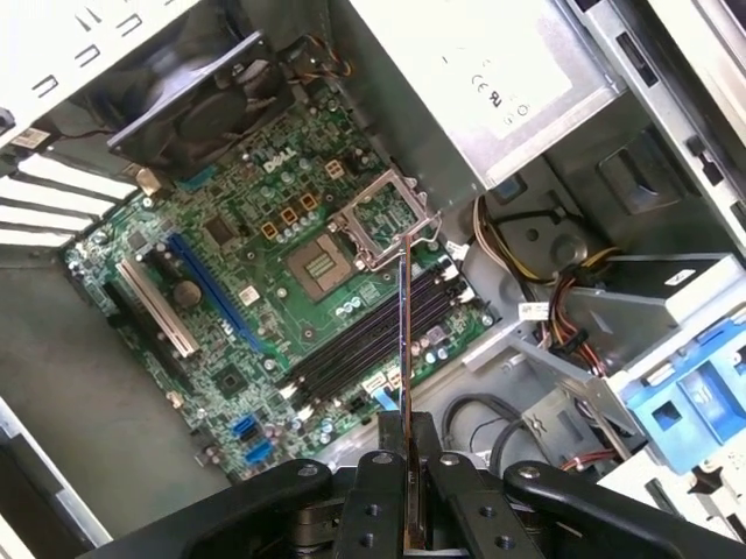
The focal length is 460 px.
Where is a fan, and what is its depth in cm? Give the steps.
Location: (203, 84)
Edges: (112, 151), (265, 40)
Apparent span = sqrt((265 - 112)^2 + (151 - 40)^2) = 189 px
True span: about 8.7 cm
Distance from the camera = focal length * true span / apparent span = 460 * 8.7 / 189 = 21.2 cm
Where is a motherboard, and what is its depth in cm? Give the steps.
Location: (245, 280)
Edges: (148, 371), (424, 208)
Apparent span = sqrt((424 - 148)^2 + (371 - 208)^2) = 321 px
True span: about 24.7 cm
Distance from the camera = focal length * true span / apparent span = 460 * 24.7 / 321 = 35.4 cm
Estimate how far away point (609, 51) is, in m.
0.20
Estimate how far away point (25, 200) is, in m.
0.27
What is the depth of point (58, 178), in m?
0.27
